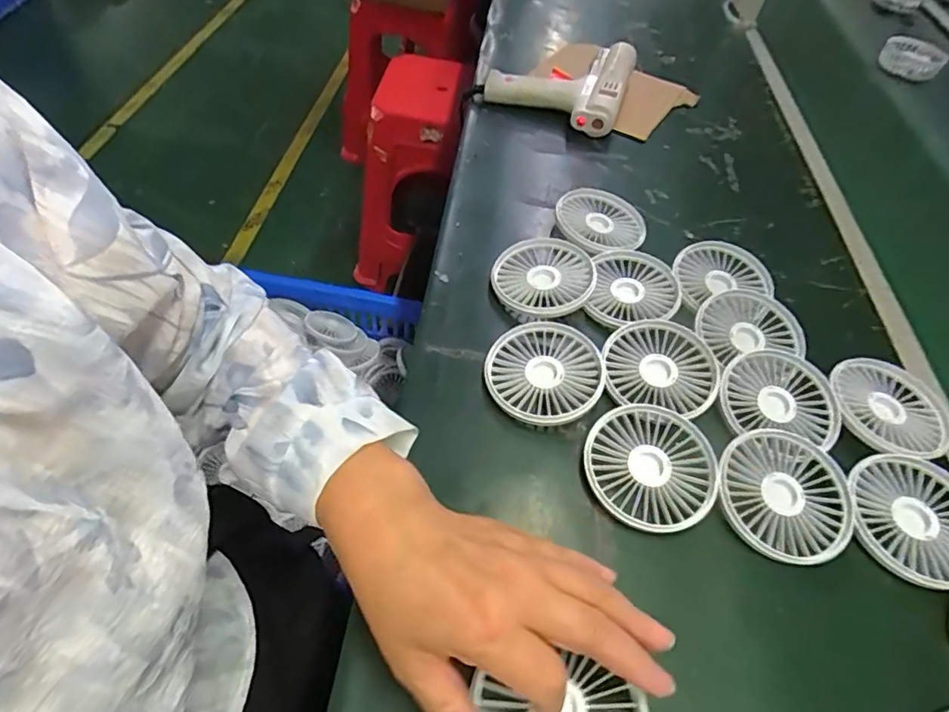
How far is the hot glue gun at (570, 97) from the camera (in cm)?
68.7
